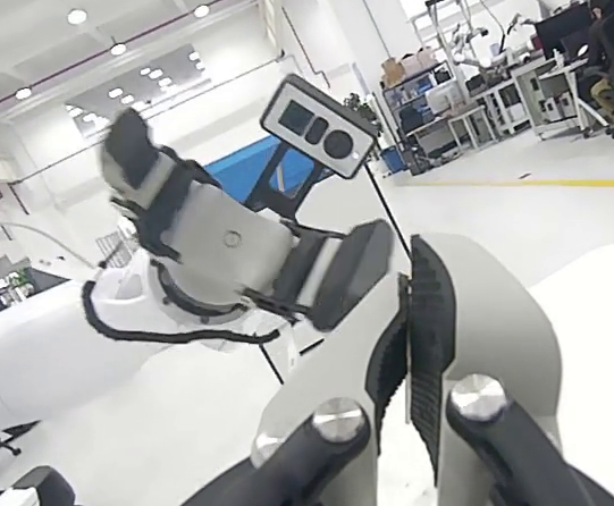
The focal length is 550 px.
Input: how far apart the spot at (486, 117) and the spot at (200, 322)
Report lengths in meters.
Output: Approximately 6.23 m
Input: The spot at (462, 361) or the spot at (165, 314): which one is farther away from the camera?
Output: The spot at (165, 314)
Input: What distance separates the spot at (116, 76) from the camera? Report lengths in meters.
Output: Approximately 6.59 m
